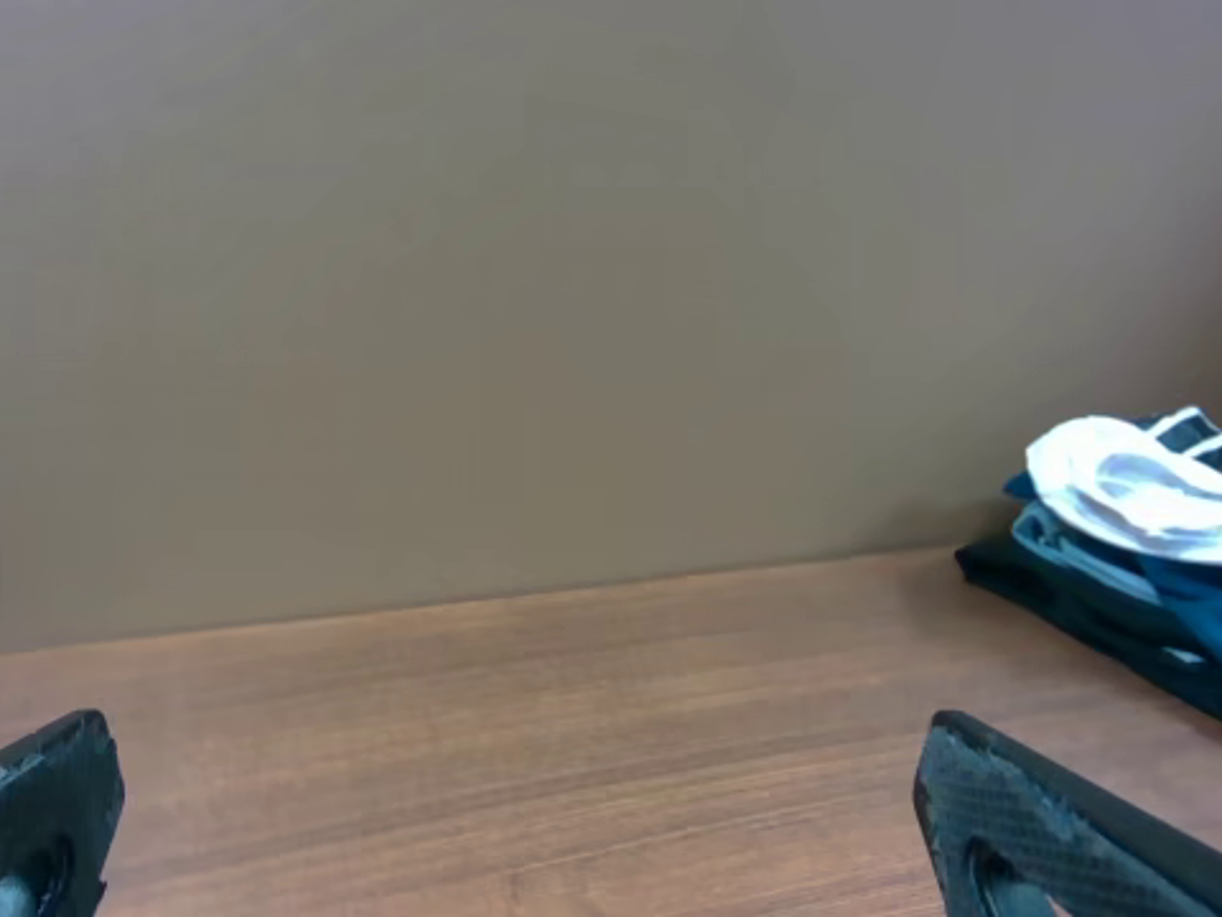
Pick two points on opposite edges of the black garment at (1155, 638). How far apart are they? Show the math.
Actual size ≈ 4.6 cm
Edge pixels: (1138, 673), (1169, 611)
Size in the image = sqrt((1169 - 1138)^2 + (673 - 611)^2) = 69 px
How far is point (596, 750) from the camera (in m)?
0.494
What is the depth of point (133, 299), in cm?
53.5
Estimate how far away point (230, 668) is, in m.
0.582
